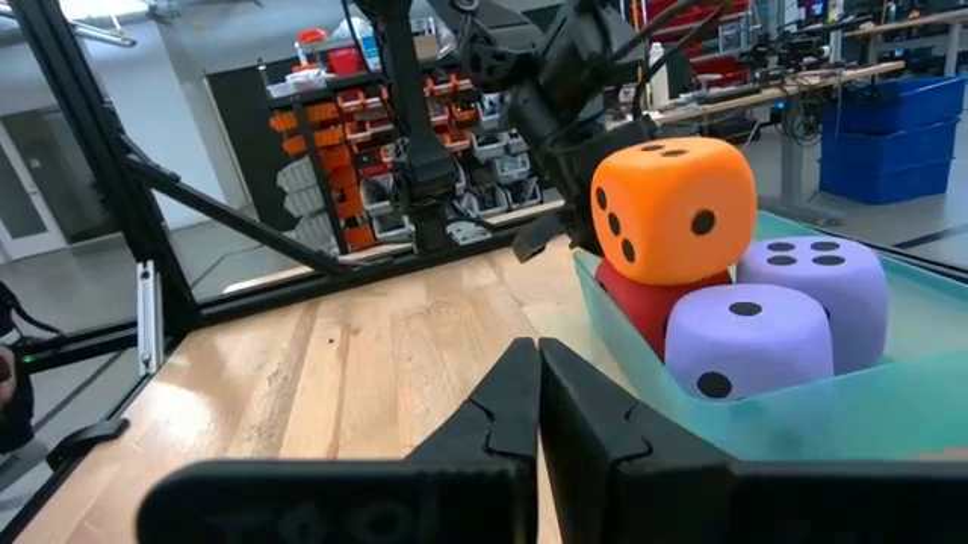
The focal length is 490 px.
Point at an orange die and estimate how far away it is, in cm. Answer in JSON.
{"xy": [673, 188], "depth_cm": 27.7}
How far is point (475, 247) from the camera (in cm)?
71.7
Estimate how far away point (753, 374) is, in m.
0.24
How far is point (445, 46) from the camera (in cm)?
207.9
